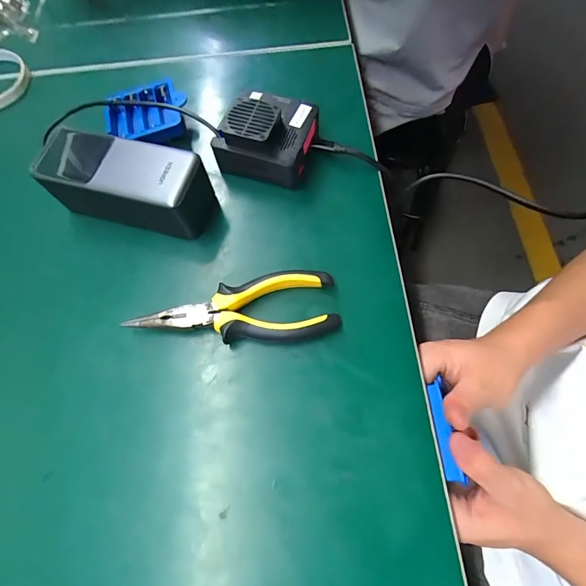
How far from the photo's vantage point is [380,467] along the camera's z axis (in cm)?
22.7

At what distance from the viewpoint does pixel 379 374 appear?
248 mm

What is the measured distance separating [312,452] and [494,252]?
3.829 feet

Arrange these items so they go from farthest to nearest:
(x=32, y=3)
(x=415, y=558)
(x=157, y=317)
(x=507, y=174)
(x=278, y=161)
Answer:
(x=507, y=174), (x=32, y=3), (x=278, y=161), (x=157, y=317), (x=415, y=558)

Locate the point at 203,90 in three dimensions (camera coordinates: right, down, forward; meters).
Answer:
(-0.100, -0.225, 0.385)

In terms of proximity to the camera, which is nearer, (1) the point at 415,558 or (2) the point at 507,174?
(1) the point at 415,558

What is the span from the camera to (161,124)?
0.32m

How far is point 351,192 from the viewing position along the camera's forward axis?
1.026 feet

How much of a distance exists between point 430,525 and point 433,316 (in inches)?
11.45

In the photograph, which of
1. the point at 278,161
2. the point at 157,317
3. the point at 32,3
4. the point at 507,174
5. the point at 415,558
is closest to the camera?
the point at 415,558

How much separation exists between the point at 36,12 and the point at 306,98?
1.134 feet

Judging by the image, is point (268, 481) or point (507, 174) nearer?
point (268, 481)

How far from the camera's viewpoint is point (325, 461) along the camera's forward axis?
232mm

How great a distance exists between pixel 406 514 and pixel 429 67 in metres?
0.64

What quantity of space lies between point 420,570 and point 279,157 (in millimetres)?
300

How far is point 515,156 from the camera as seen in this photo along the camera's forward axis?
135.0cm

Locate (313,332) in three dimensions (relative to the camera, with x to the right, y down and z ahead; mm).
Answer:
(15, 29, 253)

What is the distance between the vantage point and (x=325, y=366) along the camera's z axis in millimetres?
254

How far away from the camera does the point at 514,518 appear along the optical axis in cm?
23.2

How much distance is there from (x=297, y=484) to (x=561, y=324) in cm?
25.6

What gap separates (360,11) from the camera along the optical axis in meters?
0.55

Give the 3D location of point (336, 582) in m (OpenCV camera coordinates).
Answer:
(0.026, 0.174, 0.208)
